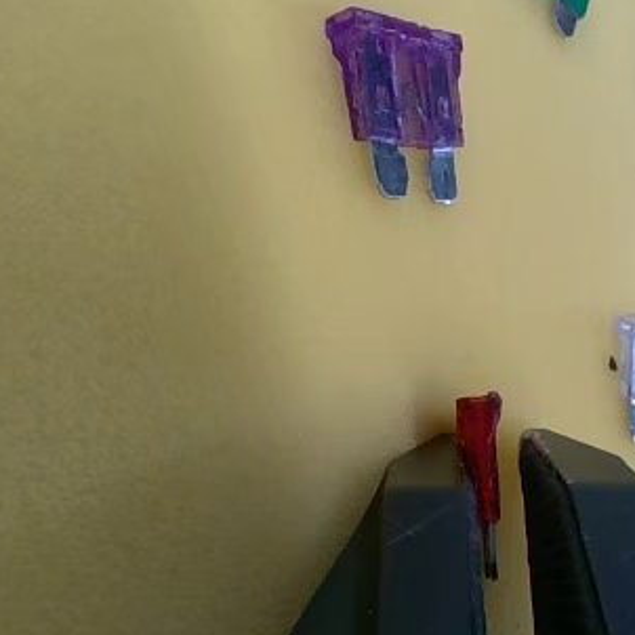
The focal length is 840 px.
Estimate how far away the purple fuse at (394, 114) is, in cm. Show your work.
Real size ≈ 2.0 cm
Edge pixels: (394, 17), (394, 196)
Apparent size = 196 − 17 = 179 px
Distance from the camera = focal length × real size / apparent size = 840 × 2.0 / 179 = 9.4 cm
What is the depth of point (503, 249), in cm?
10.7
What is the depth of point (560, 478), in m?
0.084
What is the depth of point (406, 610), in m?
0.067
